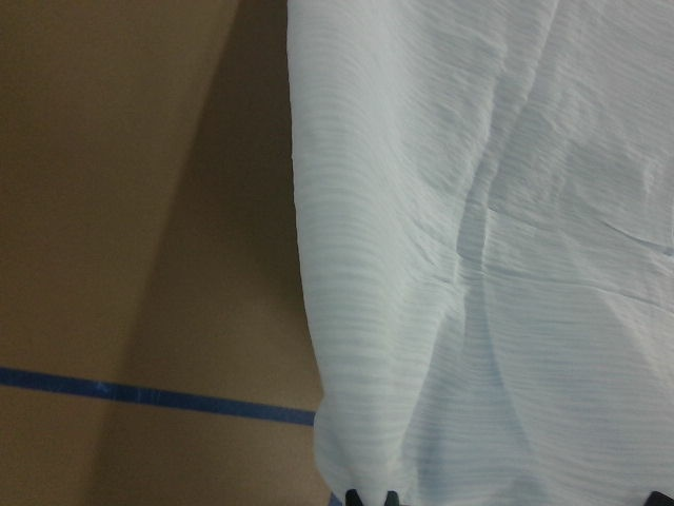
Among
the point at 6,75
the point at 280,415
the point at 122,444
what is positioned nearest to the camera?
the point at 6,75

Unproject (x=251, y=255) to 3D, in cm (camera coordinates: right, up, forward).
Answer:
(-5.2, 0.0, 29.7)

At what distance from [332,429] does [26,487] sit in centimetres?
20.9

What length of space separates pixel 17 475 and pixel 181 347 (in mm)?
107

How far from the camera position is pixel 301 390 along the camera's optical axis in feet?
1.03

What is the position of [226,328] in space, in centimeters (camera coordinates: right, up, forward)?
(-6.8, -4.4, 29.9)

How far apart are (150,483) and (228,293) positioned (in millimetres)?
120

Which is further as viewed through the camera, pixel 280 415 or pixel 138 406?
pixel 280 415

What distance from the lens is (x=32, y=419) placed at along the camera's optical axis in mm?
264

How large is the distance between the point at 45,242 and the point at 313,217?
0.548 ft

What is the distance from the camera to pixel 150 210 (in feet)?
0.92

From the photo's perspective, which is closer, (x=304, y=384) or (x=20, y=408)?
(x=20, y=408)

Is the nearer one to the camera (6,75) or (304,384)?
(6,75)

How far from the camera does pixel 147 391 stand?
282mm

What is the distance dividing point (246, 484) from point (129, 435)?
0.08 m

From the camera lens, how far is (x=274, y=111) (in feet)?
0.96

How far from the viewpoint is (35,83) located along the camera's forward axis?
25.7cm

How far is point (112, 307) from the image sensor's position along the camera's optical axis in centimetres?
28.0

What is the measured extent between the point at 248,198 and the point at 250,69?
7.5 centimetres

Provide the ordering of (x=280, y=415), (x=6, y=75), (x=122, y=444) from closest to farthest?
1. (x=6, y=75)
2. (x=122, y=444)
3. (x=280, y=415)

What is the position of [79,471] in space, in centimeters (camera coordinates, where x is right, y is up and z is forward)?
(-14.4, -12.1, 27.3)

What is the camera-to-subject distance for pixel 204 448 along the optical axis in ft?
0.97

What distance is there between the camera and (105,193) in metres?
0.27
